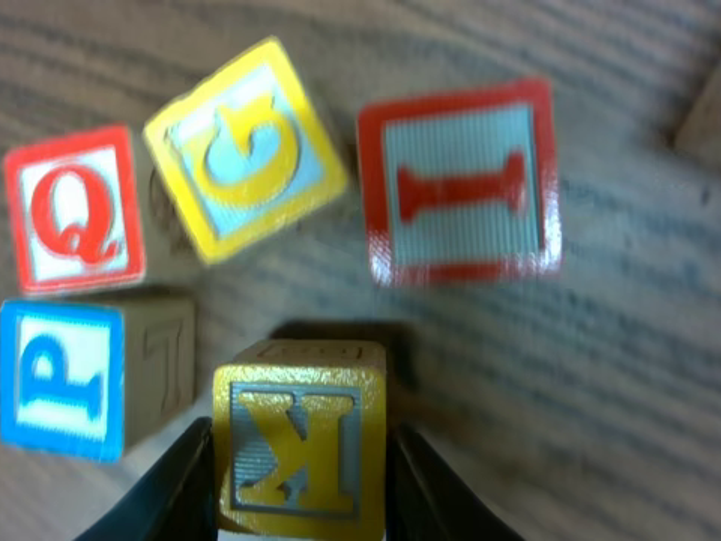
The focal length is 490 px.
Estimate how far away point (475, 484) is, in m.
0.107
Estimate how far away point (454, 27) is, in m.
0.103
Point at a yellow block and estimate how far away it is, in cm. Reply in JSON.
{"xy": [299, 389], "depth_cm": 8.0}
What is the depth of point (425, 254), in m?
0.078
